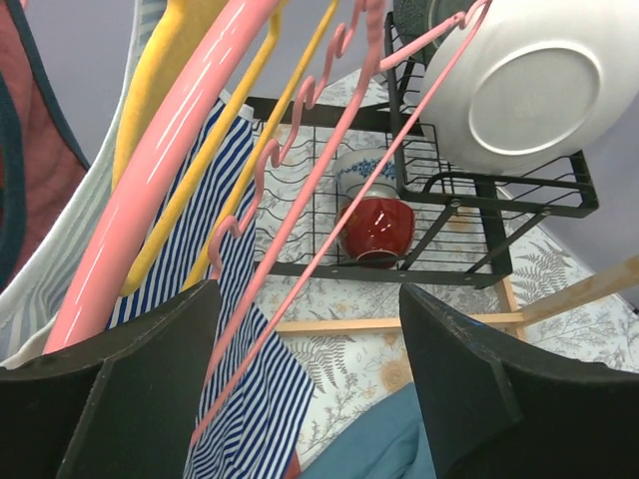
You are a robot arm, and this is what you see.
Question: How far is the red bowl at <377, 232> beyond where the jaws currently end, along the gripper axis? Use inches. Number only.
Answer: 10.3

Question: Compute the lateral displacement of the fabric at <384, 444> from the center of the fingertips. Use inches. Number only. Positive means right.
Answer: 3.6

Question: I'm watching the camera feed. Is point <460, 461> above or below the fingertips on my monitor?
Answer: below

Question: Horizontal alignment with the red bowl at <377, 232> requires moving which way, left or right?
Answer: right

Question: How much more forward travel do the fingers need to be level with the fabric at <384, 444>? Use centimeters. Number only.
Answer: 3.4

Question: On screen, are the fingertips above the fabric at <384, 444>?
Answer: yes

